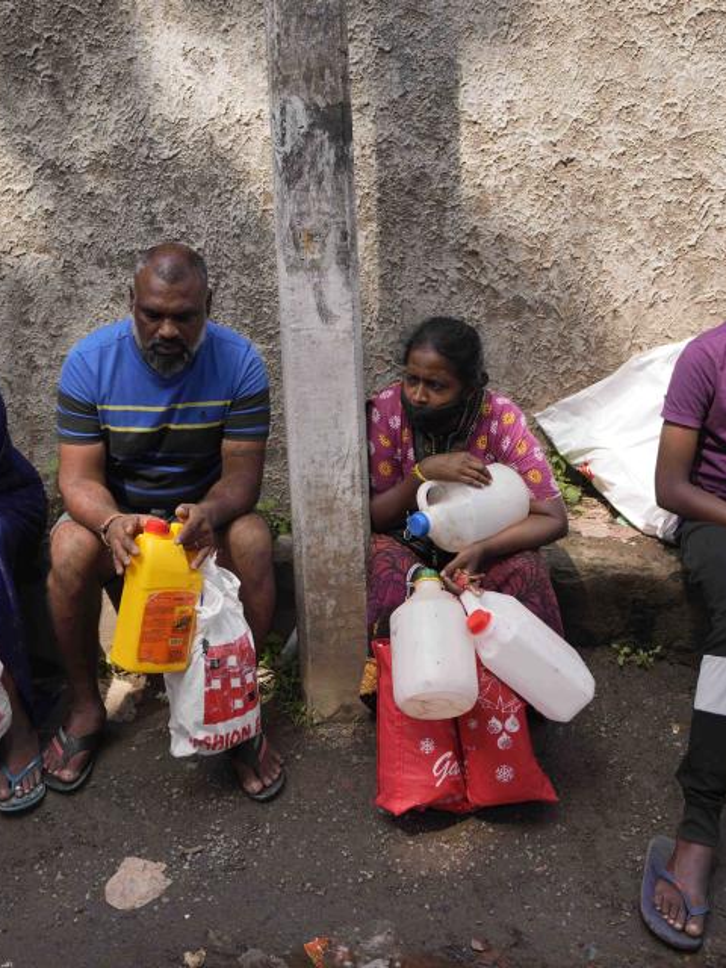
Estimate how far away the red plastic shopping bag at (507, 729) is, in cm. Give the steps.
Endpoints: (483, 666), (501, 806)
Physical span ≈ 38.1 cm
Apparent span = √((501 - 483)² + (806 - 666)²) = 141 px
Focal length ≈ 1080 px
Depth = focal length · physical span / apparent span = 1080 · 38.1 / 141 = 291.8 cm
